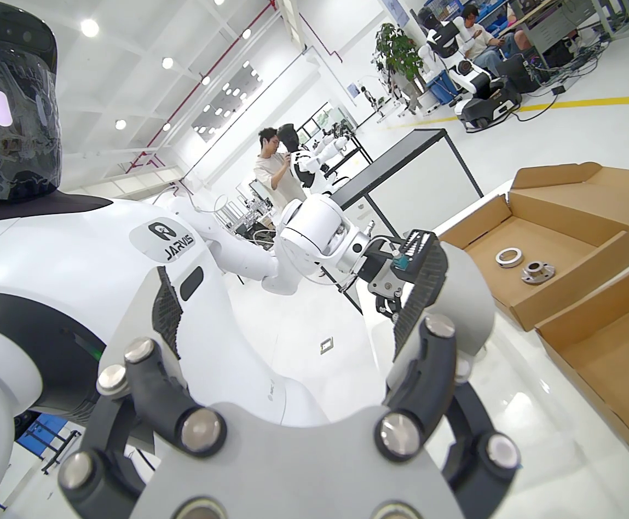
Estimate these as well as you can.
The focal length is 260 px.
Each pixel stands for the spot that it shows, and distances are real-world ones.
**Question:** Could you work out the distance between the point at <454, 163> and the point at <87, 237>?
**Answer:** 1.16 metres

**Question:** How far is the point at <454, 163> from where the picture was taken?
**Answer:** 1.04 metres

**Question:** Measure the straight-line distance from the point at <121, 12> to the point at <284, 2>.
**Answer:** 2.67 metres

